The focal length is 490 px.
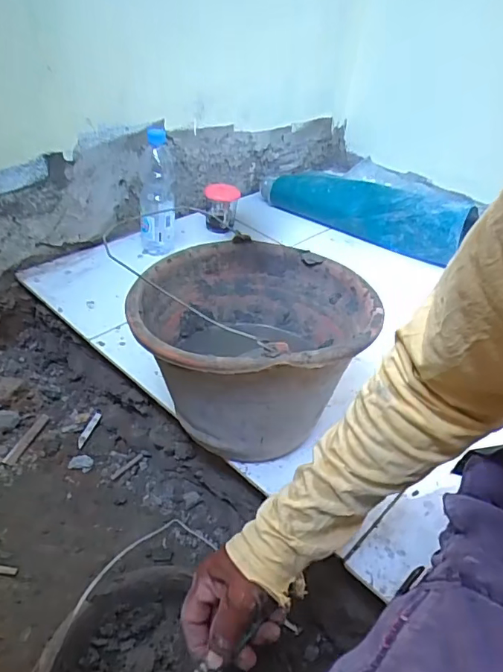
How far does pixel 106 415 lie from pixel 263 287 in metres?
0.37

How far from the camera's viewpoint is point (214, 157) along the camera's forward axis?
1.18m

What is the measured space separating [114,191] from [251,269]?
1.582ft

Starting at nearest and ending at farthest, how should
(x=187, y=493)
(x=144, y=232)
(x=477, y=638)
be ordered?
(x=477, y=638), (x=187, y=493), (x=144, y=232)

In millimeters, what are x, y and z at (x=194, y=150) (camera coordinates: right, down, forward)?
(-131, -426, 1132)

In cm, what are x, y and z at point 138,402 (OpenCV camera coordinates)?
(-18.1, 10.6, 78.8)

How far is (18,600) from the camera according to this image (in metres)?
0.65

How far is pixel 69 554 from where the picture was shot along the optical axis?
0.70 meters

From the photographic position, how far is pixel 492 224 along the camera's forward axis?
243mm

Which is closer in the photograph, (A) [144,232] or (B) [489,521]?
(B) [489,521]

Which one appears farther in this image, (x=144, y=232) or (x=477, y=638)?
(x=144, y=232)

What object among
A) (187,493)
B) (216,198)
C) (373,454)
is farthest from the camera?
(216,198)

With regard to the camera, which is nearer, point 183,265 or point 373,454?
point 373,454

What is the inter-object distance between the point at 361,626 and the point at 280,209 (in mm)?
929

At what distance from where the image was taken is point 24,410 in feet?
2.86

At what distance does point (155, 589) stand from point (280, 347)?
31.7 centimetres

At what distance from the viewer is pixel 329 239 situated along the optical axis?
1.18 meters

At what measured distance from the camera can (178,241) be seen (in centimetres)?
105.3

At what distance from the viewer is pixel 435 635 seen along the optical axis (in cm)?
25.0

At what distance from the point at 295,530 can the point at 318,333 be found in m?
0.32

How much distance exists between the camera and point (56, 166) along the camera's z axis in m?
0.88

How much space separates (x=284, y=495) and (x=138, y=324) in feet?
0.75

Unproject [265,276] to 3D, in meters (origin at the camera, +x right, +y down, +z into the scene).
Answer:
(0.019, -0.082, 0.687)
